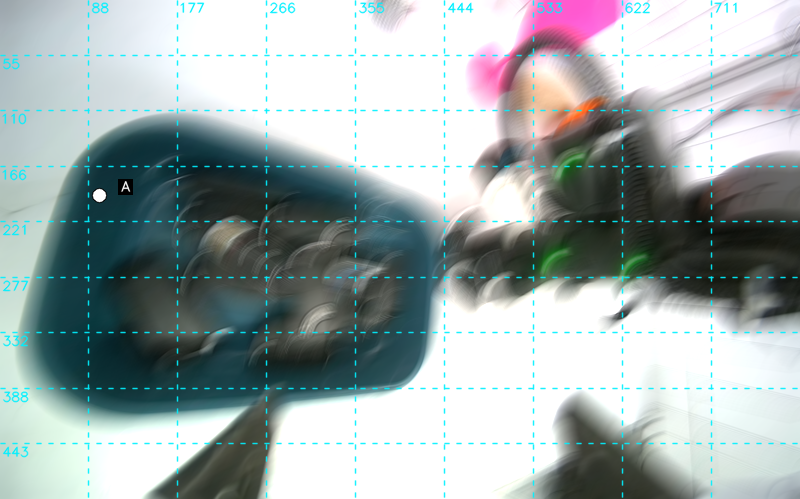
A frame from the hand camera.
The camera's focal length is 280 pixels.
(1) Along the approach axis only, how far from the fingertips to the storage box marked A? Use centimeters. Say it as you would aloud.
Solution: Nine centimetres
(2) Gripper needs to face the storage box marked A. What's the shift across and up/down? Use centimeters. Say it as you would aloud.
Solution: Eighteen centimetres left, four centimetres up
